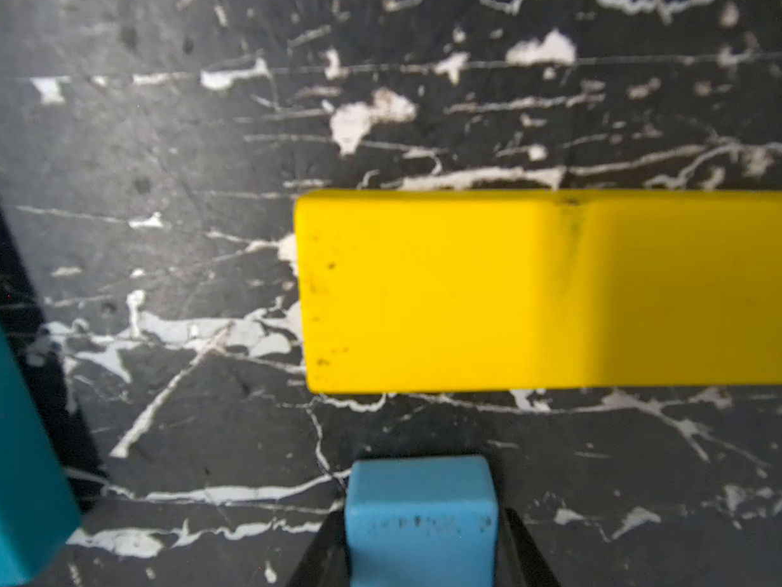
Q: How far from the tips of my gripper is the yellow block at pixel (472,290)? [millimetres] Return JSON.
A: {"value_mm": 58}
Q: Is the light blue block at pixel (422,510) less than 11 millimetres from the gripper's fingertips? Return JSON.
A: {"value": false}
